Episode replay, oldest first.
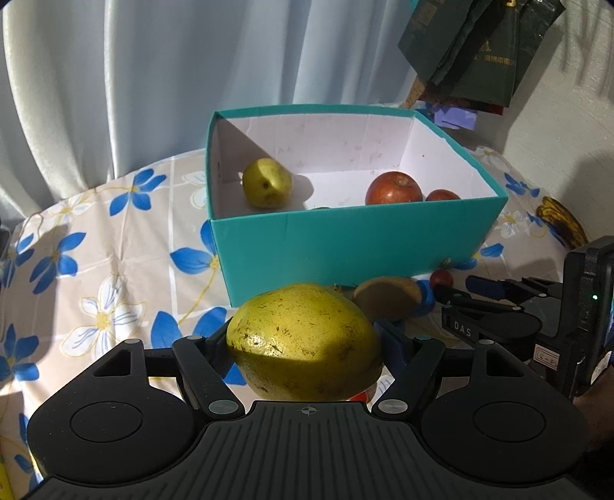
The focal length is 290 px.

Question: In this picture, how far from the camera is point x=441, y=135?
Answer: ~32.4 cm

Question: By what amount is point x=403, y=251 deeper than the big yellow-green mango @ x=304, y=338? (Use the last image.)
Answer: ~14.7 cm

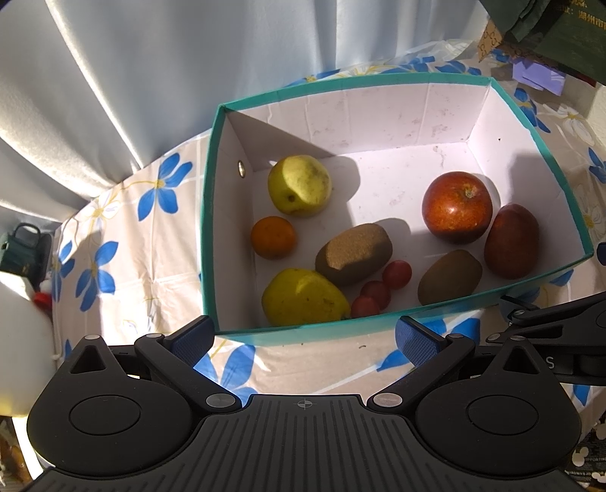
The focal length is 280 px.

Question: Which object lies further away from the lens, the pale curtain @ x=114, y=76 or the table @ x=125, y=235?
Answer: The table

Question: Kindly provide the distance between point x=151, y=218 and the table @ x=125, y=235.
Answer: ~4.7 cm

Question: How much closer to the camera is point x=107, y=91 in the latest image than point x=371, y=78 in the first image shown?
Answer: 29.7 cm

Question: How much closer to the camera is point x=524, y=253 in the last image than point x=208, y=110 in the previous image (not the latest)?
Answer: 22.6 cm

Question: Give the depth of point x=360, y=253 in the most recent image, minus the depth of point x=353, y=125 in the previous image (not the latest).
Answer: -13.3 cm

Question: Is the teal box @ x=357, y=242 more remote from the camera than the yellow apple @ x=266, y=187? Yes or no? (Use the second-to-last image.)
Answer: No

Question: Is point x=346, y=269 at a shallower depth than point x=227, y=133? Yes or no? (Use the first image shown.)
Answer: Yes

